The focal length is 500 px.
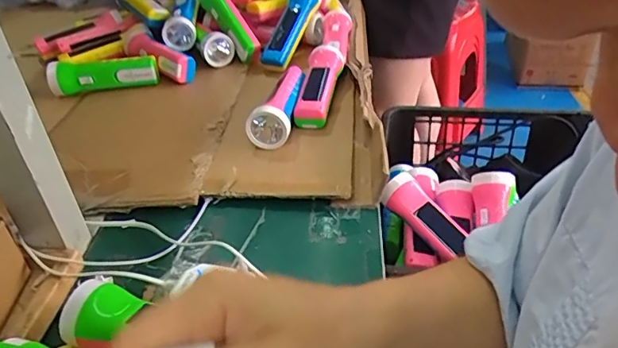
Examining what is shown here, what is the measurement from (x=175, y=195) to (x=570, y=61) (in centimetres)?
211.0

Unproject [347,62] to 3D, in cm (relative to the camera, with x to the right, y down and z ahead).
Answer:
(5.9, -17.0, 76.4)

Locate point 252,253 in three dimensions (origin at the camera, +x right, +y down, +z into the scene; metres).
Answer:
(-0.057, 0.080, 0.499)

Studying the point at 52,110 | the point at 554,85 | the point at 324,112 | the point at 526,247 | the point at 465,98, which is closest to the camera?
the point at 526,247

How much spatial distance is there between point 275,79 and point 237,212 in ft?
1.095

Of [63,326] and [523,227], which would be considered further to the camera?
[63,326]

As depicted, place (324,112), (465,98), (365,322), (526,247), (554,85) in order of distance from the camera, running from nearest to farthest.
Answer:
(365,322), (526,247), (324,112), (465,98), (554,85)

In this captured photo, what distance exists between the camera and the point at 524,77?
2.195m

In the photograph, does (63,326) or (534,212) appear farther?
(63,326)

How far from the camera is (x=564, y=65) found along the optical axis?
2161 mm

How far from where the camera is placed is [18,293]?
45.1 cm

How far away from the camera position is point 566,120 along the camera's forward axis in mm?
806

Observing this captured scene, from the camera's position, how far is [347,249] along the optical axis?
497mm

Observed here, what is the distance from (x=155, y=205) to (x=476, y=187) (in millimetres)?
397

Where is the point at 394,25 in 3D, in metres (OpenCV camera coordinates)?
(0.178, -0.309, 1.045)

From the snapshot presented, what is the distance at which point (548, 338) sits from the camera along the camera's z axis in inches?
9.95

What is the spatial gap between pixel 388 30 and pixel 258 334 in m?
0.939

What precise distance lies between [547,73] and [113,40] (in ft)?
6.239

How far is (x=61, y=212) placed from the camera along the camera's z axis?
1.557 feet

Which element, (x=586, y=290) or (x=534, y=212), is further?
(x=534, y=212)

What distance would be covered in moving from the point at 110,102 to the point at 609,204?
0.722 m

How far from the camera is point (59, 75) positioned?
780 millimetres

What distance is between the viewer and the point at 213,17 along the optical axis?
0.883 m
